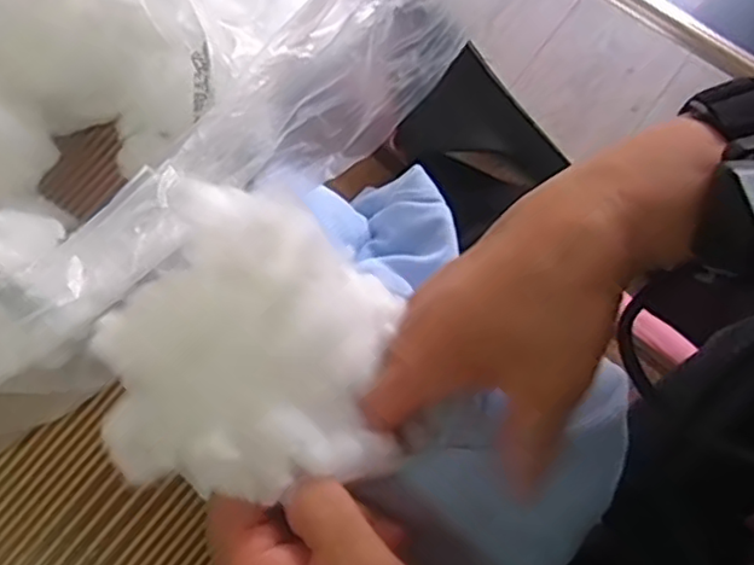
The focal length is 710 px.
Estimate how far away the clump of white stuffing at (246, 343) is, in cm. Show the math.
Edge pixels: (254, 192), (256, 503)
True size ≈ 11.2 cm
Size in the image = √((256 − 254)² + (503 − 192)²) = 311 px
Depth = focal length × true size ÷ size in the image = 710 × 11.2 ÷ 311 = 25.6 cm
